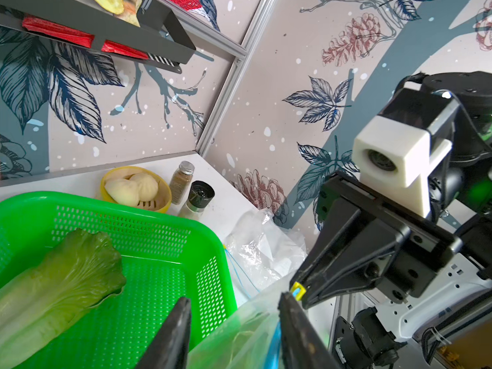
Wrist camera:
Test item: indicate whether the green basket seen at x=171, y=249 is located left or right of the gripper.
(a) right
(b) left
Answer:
(b)
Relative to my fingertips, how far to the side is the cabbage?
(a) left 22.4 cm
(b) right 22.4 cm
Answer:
(a)
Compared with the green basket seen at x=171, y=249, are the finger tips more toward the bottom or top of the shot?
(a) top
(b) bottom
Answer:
(b)
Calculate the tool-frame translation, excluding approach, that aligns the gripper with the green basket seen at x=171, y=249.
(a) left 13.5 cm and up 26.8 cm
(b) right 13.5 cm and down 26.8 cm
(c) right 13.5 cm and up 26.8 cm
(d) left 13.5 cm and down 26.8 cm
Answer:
(d)
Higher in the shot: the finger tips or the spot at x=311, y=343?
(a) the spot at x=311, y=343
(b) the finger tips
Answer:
(b)
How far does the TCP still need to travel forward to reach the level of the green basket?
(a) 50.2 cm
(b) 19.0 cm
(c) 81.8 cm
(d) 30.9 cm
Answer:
(d)
